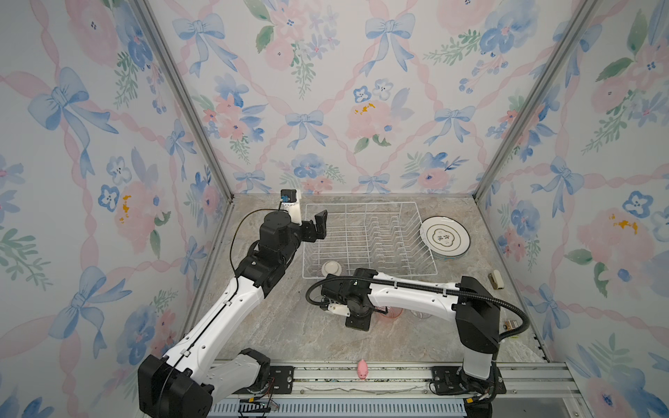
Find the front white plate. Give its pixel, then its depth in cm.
(444, 236), 104.8 cm
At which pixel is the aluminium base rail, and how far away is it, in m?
(532, 381), 0.773 m
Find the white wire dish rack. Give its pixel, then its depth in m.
(385, 239), 1.081 m
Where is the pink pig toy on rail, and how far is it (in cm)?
(362, 368), 76.7 cm
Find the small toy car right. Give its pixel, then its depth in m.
(510, 325), 0.827 m
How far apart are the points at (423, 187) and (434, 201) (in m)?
0.088
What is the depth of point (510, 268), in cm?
105.0
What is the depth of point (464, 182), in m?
1.213
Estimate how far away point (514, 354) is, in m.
0.806
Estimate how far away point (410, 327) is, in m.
0.853
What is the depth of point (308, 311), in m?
0.886
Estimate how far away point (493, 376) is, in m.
0.631
